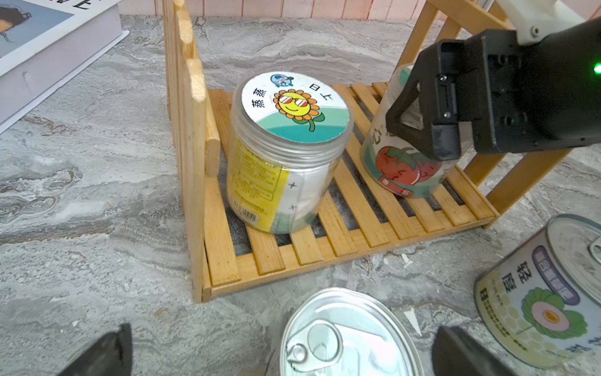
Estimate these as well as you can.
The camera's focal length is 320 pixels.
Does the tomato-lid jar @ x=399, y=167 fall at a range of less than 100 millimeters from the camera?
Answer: no
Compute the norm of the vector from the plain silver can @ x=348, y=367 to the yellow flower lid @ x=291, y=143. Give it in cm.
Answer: Somewhere around 11.3 centimeters.
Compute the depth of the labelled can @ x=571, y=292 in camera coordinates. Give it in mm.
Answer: 213 millimeters from the camera.
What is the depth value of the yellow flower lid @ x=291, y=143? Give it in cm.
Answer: Depth: 18.9 centimeters.
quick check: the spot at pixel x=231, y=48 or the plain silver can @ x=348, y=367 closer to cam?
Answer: Looks like the plain silver can @ x=348, y=367.
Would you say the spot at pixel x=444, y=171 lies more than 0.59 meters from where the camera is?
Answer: no
